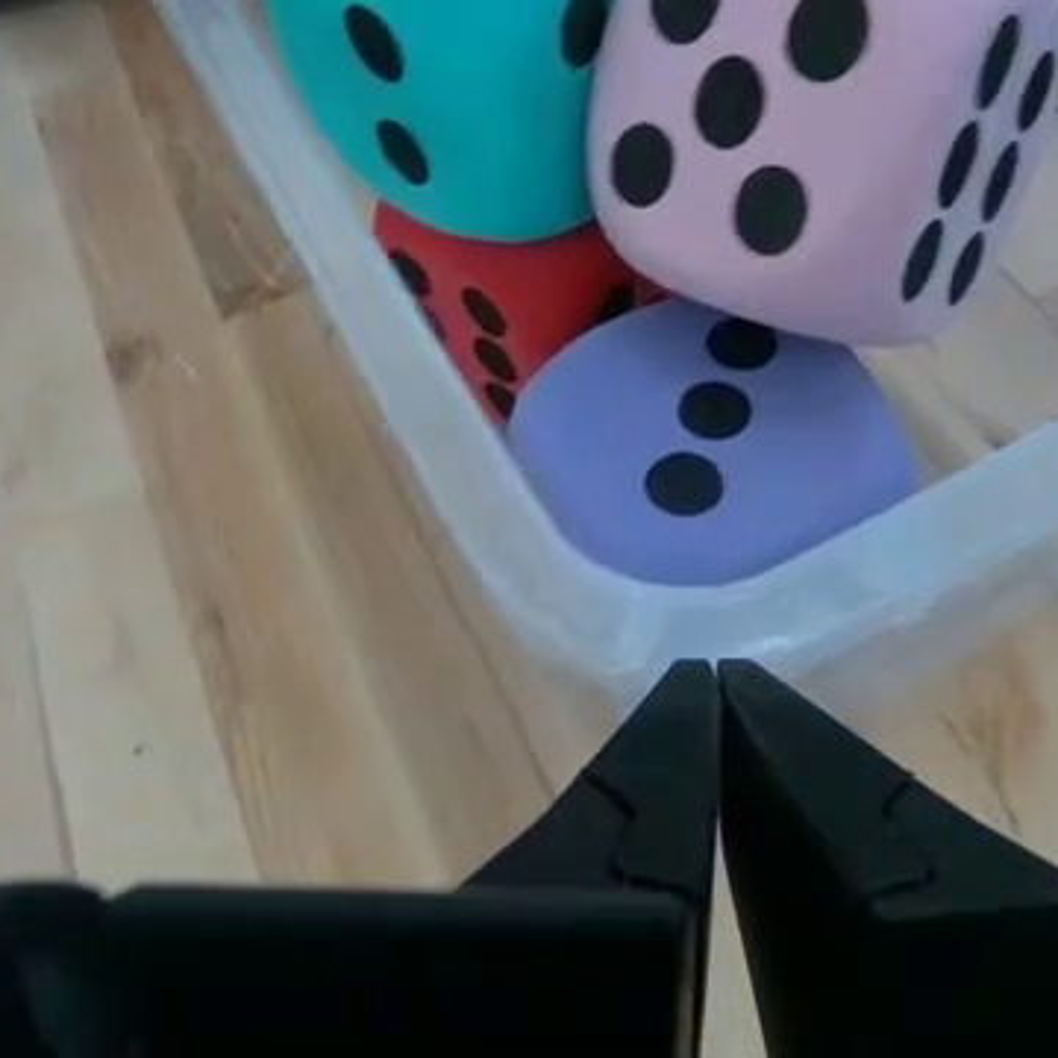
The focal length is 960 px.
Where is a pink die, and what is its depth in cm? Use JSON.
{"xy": [821, 127], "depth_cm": 18.0}
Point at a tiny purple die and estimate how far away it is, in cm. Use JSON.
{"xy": [712, 445], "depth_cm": 21.3}
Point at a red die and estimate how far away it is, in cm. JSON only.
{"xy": [515, 295], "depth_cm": 25.3}
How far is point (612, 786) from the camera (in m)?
0.073
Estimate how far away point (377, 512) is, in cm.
31.0
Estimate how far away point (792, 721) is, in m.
0.087
